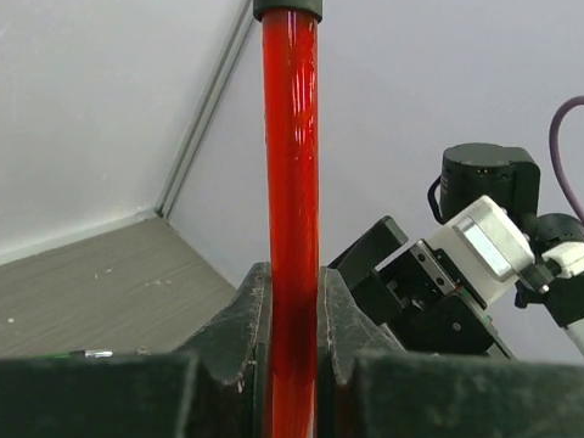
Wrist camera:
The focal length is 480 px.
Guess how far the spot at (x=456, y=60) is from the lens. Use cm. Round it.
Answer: 74
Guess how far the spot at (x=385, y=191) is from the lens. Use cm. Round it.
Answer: 85
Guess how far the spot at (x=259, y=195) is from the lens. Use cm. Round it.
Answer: 98
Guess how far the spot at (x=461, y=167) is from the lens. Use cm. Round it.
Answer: 35
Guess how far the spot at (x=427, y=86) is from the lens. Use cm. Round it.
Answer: 77
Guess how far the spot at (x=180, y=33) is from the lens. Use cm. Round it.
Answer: 81
